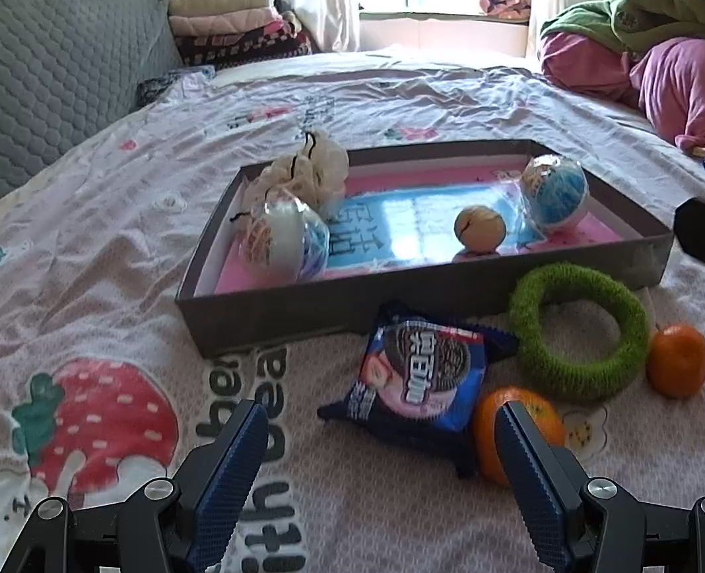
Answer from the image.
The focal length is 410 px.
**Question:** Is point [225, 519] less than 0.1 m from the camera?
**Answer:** Yes

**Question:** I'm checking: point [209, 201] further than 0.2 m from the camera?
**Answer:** Yes

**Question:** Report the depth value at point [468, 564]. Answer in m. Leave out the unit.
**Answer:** 0.113

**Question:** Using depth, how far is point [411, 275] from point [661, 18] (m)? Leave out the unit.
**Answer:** 0.946

